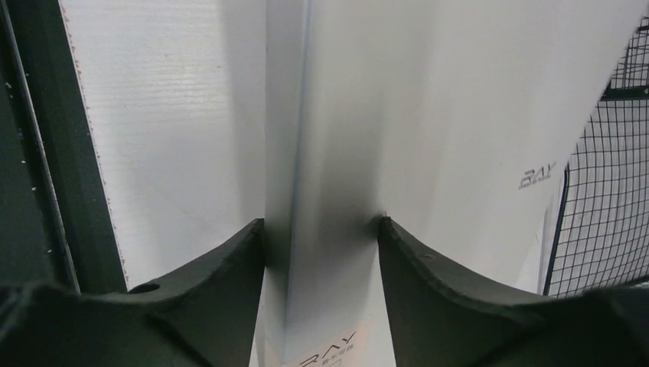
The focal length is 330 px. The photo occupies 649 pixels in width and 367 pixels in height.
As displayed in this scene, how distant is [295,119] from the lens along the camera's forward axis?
0.394 ft

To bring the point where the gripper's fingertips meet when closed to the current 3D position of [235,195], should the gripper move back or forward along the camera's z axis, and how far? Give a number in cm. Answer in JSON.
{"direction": "forward", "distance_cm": 6.4}

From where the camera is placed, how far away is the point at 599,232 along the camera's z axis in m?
0.362

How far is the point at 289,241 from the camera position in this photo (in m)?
0.132

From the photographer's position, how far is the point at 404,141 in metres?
0.150

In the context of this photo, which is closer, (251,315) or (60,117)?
(251,315)

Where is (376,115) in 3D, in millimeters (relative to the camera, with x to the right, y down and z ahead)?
(21, -29, 135)

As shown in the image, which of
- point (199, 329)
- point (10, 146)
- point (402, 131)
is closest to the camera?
point (199, 329)

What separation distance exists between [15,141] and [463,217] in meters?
0.252

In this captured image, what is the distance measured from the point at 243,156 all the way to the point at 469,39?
14.1 cm

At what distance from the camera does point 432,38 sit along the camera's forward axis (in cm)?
13.7

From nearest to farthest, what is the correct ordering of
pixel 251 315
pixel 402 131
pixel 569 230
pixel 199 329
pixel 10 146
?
pixel 199 329 < pixel 251 315 < pixel 402 131 < pixel 10 146 < pixel 569 230

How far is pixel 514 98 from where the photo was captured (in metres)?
0.188

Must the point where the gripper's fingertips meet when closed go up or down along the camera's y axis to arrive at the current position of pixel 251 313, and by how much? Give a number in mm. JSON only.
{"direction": "down", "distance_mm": 22}

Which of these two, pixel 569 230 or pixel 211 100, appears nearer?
pixel 211 100

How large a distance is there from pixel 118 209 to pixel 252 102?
0.332 ft

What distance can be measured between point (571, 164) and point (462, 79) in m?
0.249

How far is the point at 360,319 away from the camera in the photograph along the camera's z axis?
18.1 centimetres

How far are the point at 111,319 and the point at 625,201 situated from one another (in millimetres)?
493

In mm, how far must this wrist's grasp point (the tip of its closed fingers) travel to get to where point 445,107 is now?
81

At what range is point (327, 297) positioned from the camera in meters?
0.155

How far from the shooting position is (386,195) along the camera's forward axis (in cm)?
15.6

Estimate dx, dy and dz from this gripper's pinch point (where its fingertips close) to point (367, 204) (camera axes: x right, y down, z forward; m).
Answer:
(0.021, -0.010, 0.001)

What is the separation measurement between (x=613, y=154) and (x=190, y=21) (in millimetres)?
422

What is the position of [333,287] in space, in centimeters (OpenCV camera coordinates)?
(0.4, 4.8, 15.5)

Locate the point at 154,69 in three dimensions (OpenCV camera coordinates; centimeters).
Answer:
(-9.7, -6.7, 18.6)
